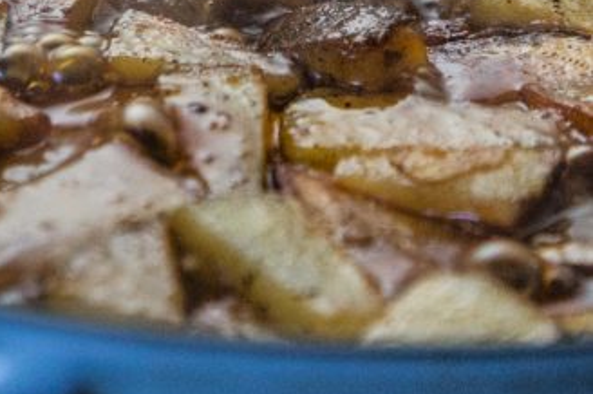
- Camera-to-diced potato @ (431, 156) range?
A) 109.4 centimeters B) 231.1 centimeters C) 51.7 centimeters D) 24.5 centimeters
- D
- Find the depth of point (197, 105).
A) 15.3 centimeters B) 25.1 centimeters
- B
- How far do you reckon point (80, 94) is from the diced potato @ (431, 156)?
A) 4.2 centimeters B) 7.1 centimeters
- A
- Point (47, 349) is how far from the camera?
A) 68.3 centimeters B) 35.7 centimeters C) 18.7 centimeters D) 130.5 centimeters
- C
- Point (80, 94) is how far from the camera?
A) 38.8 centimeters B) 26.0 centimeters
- B
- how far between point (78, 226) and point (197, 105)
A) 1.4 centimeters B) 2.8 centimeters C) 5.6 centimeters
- B
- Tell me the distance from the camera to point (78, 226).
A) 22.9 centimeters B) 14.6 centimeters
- A
